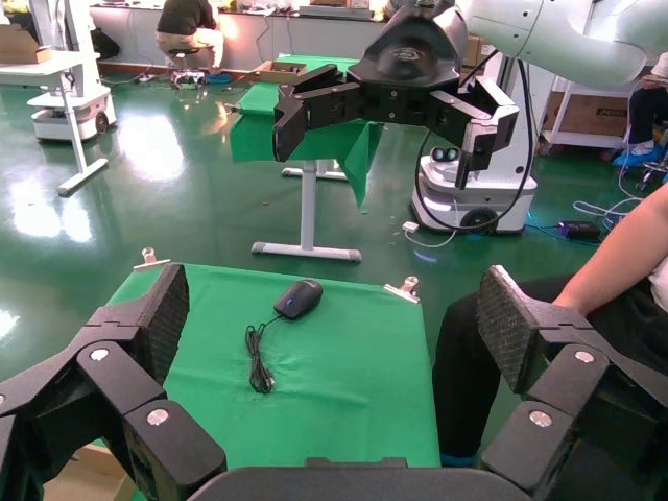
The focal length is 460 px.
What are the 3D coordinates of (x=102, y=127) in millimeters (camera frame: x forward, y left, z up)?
(3606, 1896, 1006)

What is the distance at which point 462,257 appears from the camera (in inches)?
91.69

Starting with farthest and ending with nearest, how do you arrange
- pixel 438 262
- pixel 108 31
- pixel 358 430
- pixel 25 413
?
1. pixel 108 31
2. pixel 438 262
3. pixel 358 430
4. pixel 25 413

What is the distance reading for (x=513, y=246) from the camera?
8.040 ft

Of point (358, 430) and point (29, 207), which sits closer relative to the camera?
point (358, 430)

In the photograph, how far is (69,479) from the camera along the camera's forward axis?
54.1cm

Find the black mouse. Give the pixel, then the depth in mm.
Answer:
(299, 299), 860 mm

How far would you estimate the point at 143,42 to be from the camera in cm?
498.1

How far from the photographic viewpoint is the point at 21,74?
228.7 cm

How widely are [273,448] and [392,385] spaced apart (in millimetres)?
219

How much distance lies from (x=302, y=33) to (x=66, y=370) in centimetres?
541.1

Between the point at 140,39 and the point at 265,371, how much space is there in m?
5.352

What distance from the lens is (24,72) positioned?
2.302 metres

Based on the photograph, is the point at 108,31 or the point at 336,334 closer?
the point at 336,334

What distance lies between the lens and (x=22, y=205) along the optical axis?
251.4 cm

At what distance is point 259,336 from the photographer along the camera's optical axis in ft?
2.605

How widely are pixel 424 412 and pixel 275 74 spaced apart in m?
1.858

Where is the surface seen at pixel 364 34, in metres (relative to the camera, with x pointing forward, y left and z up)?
(4.925, -0.323, 2.319)
